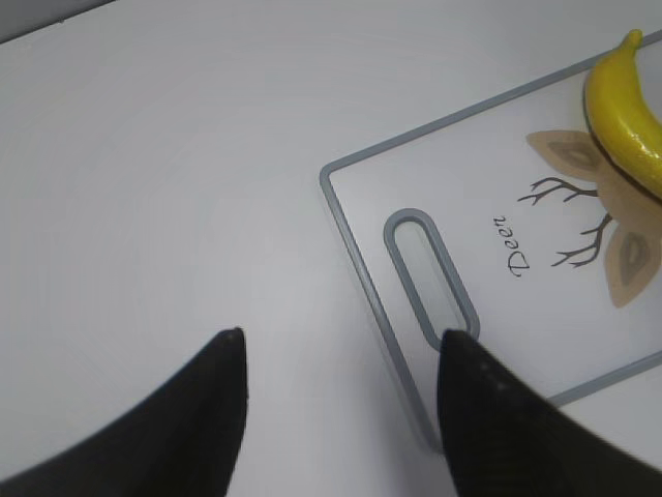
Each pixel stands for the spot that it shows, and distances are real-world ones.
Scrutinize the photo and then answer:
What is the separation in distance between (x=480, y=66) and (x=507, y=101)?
38mm

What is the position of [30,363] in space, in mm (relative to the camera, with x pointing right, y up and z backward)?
(-227, -99, -384)

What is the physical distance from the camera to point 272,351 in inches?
14.78

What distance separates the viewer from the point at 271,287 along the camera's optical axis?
1.262 ft

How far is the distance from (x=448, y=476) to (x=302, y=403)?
11.2 centimetres

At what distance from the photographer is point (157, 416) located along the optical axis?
0.081m

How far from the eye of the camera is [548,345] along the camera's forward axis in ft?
1.176

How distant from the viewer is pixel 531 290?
36.6 centimetres

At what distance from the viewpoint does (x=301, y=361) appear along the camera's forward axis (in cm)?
37.3

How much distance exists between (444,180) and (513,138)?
0.205ft

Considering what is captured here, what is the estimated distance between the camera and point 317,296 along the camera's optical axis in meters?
0.381

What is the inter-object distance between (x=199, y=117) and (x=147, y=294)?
14.7 centimetres

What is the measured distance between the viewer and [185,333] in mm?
382

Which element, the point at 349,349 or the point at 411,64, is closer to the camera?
the point at 349,349

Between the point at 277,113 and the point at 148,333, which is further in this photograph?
the point at 277,113

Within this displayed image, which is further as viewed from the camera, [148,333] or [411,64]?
[411,64]

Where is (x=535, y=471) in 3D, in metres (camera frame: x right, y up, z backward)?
(0.026, -0.031, -0.067)

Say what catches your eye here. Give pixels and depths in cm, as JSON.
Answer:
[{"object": "table", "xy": [156, 207], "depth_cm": 40.3}]
